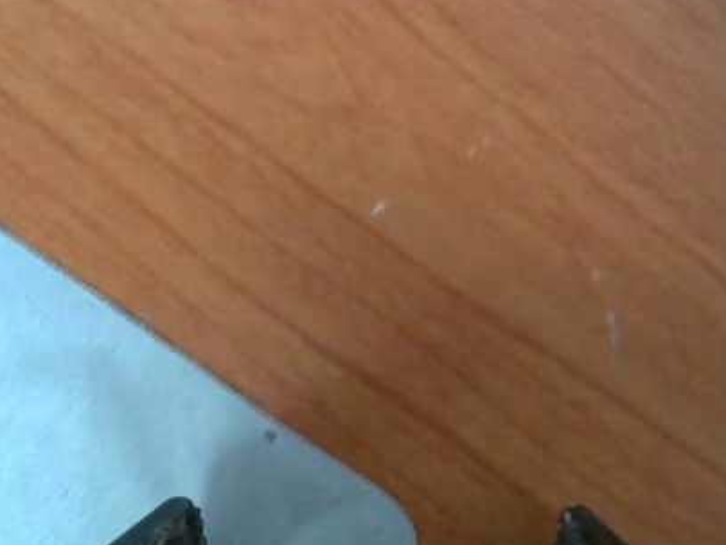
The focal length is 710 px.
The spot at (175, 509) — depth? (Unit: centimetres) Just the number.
8.6
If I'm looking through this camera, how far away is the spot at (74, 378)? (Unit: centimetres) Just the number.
10.3
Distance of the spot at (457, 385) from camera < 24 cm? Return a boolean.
true
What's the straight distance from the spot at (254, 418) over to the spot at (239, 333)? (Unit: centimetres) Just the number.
1.2
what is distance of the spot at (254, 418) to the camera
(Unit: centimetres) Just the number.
10.1
